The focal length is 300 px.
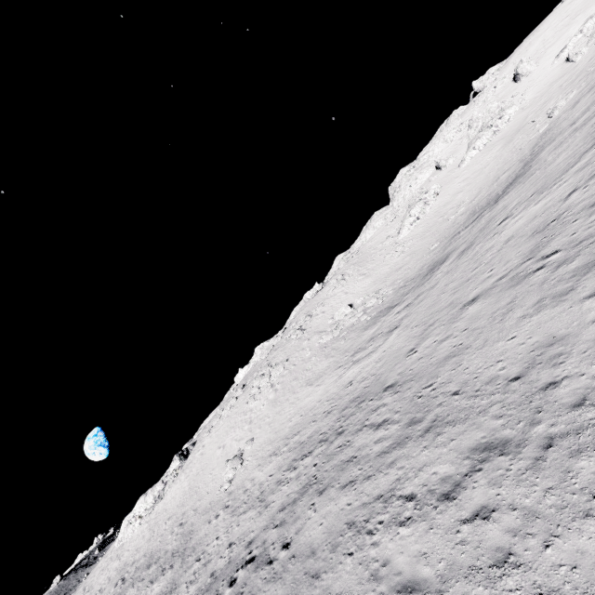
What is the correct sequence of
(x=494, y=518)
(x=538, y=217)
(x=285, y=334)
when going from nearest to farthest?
(x=494, y=518), (x=538, y=217), (x=285, y=334)

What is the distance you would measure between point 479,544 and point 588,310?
8015 millimetres

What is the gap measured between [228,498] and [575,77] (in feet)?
204

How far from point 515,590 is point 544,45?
2977 inches

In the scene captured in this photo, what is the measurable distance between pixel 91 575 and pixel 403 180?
291 ft

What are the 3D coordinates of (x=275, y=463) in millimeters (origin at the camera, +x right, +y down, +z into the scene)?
(-1668, 12673, 22719)

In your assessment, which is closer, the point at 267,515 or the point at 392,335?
the point at 267,515

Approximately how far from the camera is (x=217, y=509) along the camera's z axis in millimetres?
25047

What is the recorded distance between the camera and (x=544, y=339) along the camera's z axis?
1009 centimetres

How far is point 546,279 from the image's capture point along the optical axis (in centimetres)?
1263

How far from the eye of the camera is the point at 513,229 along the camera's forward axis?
1959cm

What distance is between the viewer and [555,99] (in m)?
38.3

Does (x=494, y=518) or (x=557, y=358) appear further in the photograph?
(x=557, y=358)

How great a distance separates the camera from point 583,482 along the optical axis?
19.8ft

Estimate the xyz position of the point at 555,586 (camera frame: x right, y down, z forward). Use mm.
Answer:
(4451, 4980, 5133)

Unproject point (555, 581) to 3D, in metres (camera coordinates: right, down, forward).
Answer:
(4.49, 4.94, 5.18)

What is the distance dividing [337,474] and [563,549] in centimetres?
948

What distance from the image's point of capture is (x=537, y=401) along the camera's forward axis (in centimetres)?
840

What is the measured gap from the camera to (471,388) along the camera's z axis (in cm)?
1093

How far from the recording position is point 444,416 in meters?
10.8

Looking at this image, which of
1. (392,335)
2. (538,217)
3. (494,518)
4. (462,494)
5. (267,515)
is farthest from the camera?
(392,335)

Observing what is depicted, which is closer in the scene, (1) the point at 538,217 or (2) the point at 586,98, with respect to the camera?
(1) the point at 538,217

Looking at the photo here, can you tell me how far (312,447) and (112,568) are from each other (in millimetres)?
36445
